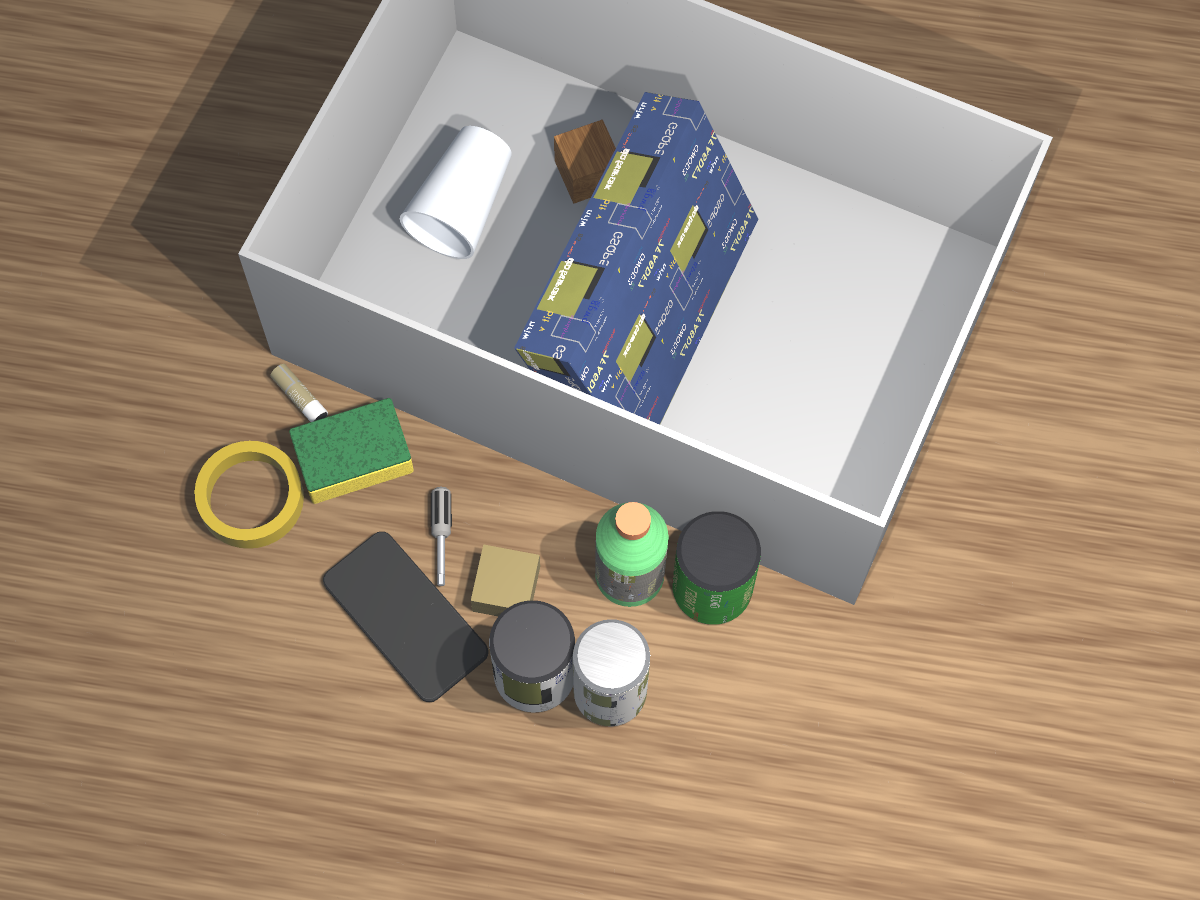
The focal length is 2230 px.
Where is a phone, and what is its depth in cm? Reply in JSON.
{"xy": [405, 616], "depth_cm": 203.2}
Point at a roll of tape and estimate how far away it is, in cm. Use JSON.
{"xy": [232, 459], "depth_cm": 207.8}
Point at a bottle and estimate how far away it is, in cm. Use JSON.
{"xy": [631, 554], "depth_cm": 193.2}
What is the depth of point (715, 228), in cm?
208.7
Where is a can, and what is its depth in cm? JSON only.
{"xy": [532, 655], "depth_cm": 191.4}
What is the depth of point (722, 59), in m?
2.084
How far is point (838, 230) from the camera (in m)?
2.179
